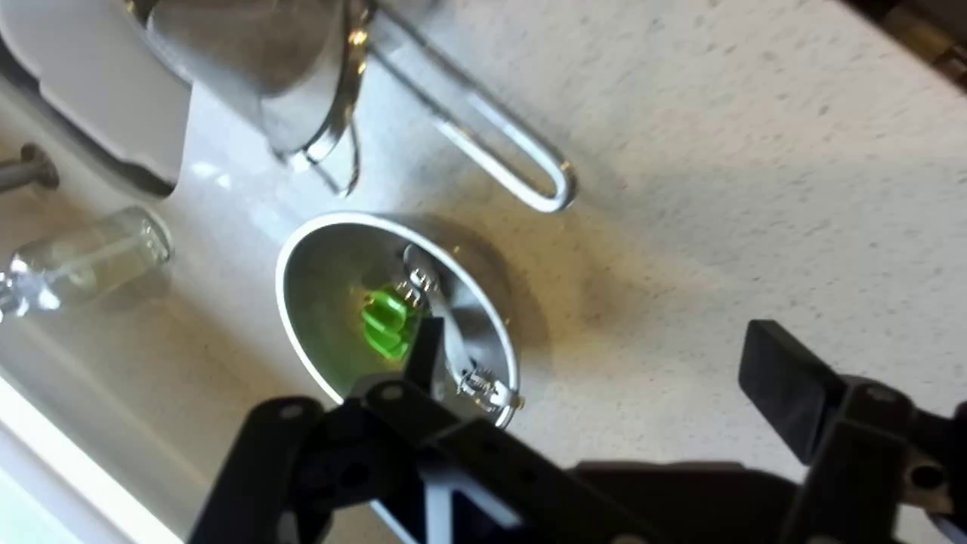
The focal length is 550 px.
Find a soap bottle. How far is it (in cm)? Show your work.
Pixel: (91, 256)
Endpoints: (69, 233), (93, 299)
Span in the image = sqrt((93 - 69)^2 + (299 - 233)^2) = 70 px
Actual span: about 6.7 cm
Distance from the camera = focal length * actual span / span in the image = 550 * 6.7 / 70 = 52.6 cm
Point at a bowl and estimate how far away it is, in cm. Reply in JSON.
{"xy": [320, 279], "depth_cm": 43.0}
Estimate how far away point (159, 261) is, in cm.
59.7
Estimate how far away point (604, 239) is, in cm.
35.5
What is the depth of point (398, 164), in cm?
40.1
